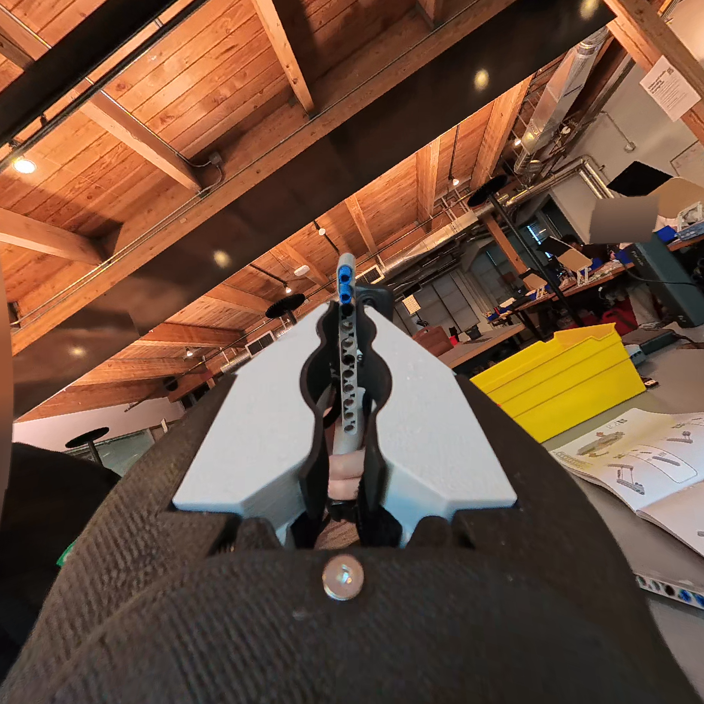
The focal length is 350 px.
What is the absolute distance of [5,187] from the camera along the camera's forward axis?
2.467 meters

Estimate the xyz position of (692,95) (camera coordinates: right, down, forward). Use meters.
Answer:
(2.494, -1.894, 2.476)

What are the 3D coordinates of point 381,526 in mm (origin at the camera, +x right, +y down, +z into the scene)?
(18, 110, 227)

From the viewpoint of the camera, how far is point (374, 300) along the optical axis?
311 mm

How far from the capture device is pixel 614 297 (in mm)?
3329

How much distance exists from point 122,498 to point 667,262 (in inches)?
32.95

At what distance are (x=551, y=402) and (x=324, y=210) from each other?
2.928 meters

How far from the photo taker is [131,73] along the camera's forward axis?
7.253 ft

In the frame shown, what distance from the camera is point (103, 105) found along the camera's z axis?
2.124 m

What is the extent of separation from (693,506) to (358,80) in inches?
144.58

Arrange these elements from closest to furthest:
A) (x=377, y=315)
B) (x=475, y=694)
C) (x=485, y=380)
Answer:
(x=475, y=694), (x=377, y=315), (x=485, y=380)

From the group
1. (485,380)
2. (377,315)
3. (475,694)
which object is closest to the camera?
(475,694)

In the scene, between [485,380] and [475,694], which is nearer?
[475,694]

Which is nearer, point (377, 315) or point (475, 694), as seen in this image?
point (475, 694)

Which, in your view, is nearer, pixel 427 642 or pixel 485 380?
pixel 427 642

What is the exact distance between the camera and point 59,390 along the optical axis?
367.5 cm

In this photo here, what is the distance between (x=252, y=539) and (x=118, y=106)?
10.863 feet

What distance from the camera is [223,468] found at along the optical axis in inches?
2.80

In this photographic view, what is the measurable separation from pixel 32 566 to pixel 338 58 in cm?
381.3

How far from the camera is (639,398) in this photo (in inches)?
18.95

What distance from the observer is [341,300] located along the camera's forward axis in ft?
0.447

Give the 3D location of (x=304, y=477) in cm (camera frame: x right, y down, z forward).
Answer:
(-1.0, 2.5, 7.1)
